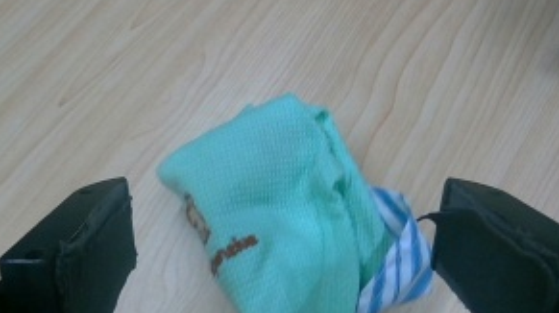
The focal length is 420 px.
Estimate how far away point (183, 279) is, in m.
0.222
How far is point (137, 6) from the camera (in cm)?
30.3
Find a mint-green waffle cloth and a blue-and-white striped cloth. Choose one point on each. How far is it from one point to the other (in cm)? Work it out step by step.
Mint-green waffle cloth: pixel (266, 179), depth: about 19.7 cm
Blue-and-white striped cloth: pixel (398, 283), depth: about 16.4 cm
Difference across the image: about 6.7 cm
Depth difference = 19.7 - 16.4 = 3.3 cm
Total distance = sqrt(difference across the image^2 + depth difference^2) = sqrt(6.7^2 + 3.3^2) = 7.5 cm
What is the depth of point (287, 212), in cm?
19.9
